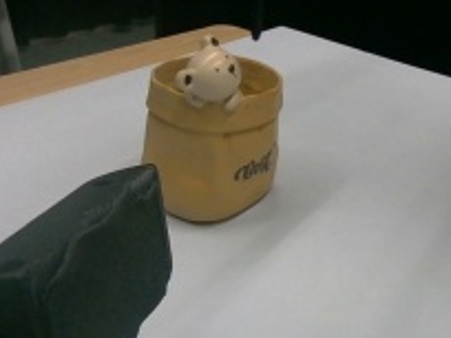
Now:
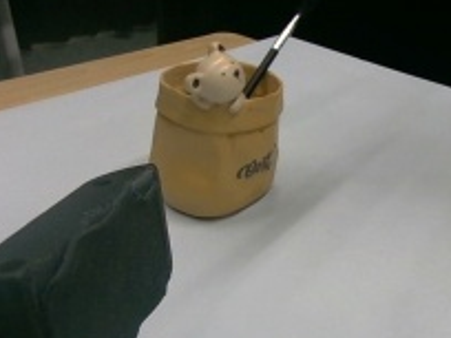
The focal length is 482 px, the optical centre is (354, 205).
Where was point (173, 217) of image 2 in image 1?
[170, 220]
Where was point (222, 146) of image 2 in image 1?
[217, 147]
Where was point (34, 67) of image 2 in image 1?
[31, 62]
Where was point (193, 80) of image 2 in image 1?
[185, 77]
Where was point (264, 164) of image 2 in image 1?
[263, 164]
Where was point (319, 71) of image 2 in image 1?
[320, 64]
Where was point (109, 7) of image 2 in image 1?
[107, 1]
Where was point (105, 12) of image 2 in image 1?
[102, 5]
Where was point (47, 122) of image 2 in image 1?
[36, 122]
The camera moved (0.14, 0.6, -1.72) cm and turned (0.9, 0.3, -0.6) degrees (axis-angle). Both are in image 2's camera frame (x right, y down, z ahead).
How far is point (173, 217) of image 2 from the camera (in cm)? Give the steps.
Match in image 1: (170, 220)
Lens distortion: small
Corrected for the turn = (170, 220) rotated by (-0.9, -0.3, 0.6) degrees = (167, 226)
Disparity in y = 226 - 217 = 9 px, too small to triangulate
Depth: about 30.3 cm
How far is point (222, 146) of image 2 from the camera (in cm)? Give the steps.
Match in image 1: (217, 147)
Lens distortion: small
Corrected for the turn = (217, 147) rotated by (-0.9, -0.3, 0.6) degrees = (215, 153)
Disparity in x = 215 - 222 = -7 px, too small to triangulate
Depth: about 27.9 cm
